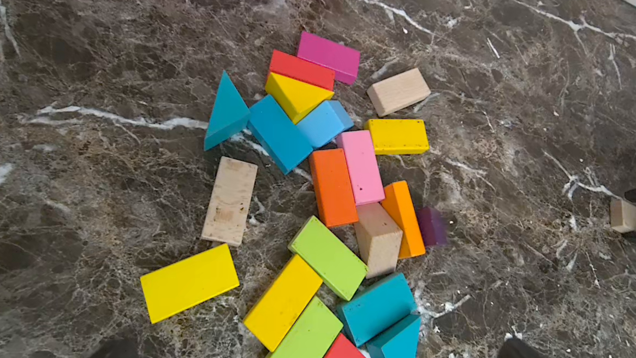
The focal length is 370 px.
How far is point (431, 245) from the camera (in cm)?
30.9
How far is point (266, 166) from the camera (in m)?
0.31
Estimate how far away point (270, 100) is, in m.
0.31
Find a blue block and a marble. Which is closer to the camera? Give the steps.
Blue block: pixel (272, 127), depth ≈ 30.5 cm
Marble: pixel (24, 188), depth ≈ 25.3 cm
Compare the depths: 25.3 < 30.5
Closer to the camera: marble
